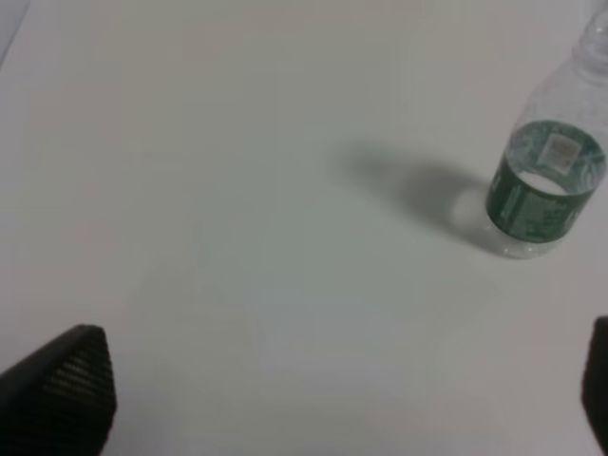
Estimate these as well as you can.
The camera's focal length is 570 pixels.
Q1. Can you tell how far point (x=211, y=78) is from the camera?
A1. 50.5 cm

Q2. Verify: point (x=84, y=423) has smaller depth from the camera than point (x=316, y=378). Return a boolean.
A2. true

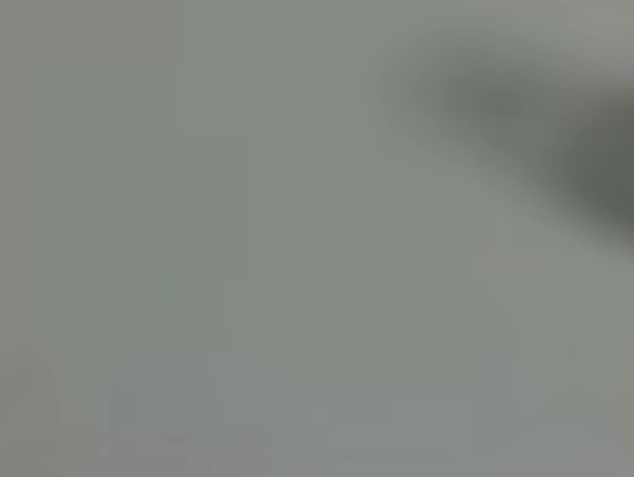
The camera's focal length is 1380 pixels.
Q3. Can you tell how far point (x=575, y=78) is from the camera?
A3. 44.7 cm

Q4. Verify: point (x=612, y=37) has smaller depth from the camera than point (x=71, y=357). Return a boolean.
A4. false

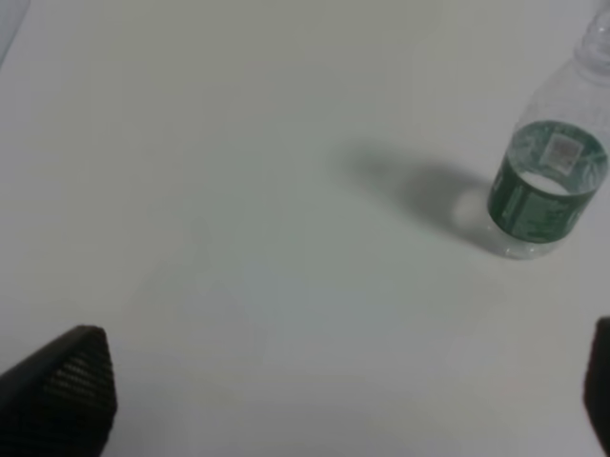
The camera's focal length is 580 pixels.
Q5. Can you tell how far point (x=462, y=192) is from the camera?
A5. 42.8 cm

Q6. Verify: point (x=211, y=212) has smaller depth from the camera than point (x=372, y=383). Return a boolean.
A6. false

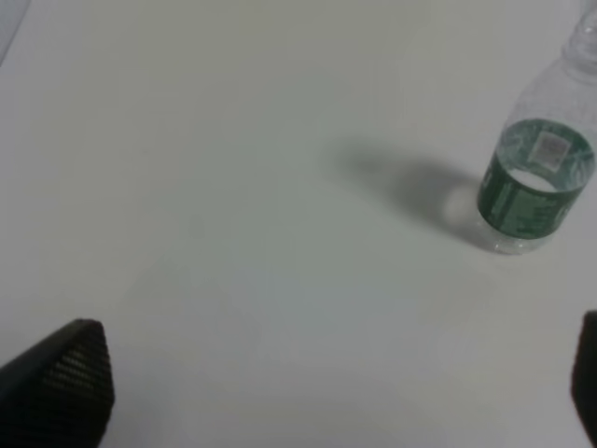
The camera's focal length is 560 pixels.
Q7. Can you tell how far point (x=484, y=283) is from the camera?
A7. 38.0 cm

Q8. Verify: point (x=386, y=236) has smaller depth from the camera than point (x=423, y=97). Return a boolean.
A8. true

